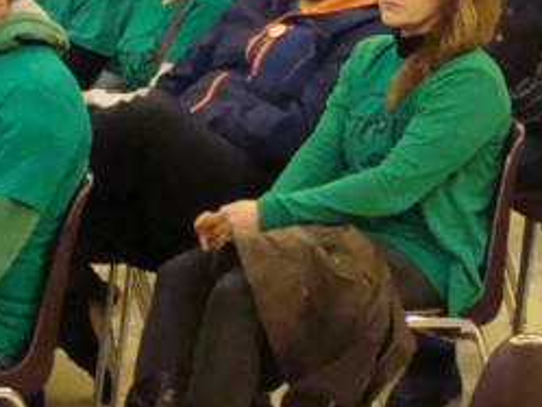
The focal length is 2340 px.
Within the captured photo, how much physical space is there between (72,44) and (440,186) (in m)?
1.43

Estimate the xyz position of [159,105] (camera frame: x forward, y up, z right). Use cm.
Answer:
(477, 20, -23)

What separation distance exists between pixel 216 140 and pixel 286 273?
0.67 m

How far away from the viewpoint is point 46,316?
4.10 metres

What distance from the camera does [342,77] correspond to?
465cm

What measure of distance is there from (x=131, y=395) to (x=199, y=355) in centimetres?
15

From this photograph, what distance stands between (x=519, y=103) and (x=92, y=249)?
109 centimetres

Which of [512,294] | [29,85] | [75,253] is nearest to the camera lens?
[29,85]

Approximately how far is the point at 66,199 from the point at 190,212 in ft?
2.37

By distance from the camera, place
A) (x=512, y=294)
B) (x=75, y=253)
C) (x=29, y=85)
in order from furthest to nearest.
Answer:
(x=512, y=294) → (x=75, y=253) → (x=29, y=85)

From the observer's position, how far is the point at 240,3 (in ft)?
16.8

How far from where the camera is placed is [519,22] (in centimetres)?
554

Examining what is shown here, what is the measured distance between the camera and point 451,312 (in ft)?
14.6

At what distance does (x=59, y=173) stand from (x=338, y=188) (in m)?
0.61

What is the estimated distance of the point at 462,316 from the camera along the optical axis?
14.6 feet

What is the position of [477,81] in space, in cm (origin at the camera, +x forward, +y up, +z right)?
(439, 23, 39)

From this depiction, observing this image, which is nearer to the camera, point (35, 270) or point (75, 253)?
point (35, 270)

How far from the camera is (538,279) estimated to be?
6517mm

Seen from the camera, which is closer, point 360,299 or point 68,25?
point 360,299

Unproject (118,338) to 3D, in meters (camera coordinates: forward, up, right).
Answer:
(5.45, -0.31, -0.36)

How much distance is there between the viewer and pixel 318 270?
4.21 meters

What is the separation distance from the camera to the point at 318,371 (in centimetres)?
420
